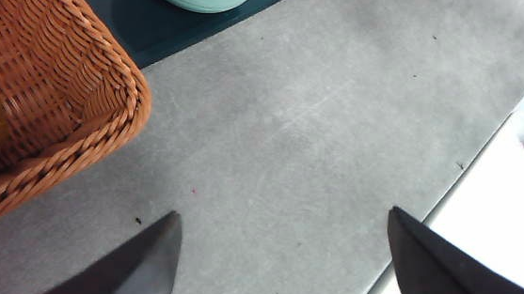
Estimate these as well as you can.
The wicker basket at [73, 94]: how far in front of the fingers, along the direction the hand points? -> Estimated 7 inches.
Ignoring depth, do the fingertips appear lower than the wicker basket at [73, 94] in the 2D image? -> Yes.
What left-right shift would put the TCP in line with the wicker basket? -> Approximately 6 inches to the left.
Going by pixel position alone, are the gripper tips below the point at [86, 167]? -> Yes.
